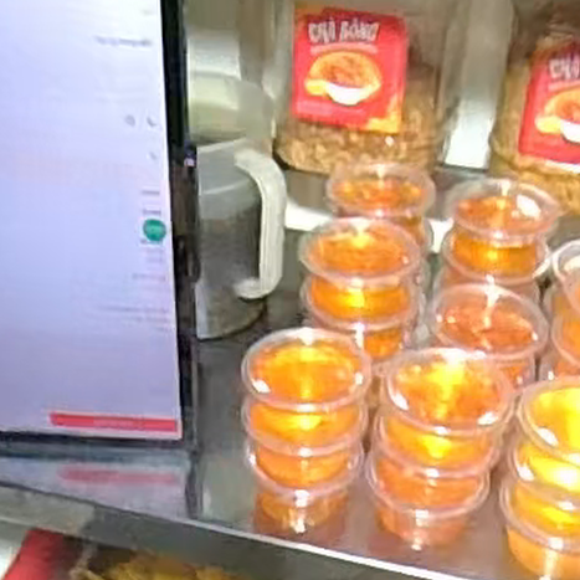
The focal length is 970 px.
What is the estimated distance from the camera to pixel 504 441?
1.502 ft

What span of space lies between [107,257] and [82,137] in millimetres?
61

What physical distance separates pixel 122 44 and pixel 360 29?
20.0cm

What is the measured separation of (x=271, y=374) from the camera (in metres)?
0.480

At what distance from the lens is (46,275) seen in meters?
0.490

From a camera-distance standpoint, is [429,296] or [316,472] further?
[429,296]

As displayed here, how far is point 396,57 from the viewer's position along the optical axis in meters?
0.585

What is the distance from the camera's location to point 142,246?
0.472 metres

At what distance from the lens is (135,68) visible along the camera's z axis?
0.429m

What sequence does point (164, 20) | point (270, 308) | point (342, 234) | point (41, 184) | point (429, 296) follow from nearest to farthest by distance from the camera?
point (164, 20) < point (41, 184) < point (342, 234) < point (429, 296) < point (270, 308)

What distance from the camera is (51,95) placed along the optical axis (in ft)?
1.447

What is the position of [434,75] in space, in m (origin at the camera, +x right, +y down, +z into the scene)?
(0.088, -0.131, 0.608)

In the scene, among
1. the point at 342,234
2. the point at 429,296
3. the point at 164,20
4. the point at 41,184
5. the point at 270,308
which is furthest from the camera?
the point at 270,308

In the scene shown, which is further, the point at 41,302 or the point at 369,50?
the point at 369,50

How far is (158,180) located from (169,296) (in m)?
0.060

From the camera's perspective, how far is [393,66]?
0.588 m

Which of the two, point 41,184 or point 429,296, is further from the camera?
point 429,296

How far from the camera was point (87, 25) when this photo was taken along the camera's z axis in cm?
42.3

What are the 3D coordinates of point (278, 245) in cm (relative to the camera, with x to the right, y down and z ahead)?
(-0.6, -2.5, 56.9)

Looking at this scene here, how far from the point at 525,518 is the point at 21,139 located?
0.296 meters

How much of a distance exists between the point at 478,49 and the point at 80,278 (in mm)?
346

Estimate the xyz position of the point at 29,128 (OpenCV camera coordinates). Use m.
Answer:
(-0.117, -0.072, 0.451)

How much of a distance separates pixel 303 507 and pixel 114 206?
176mm
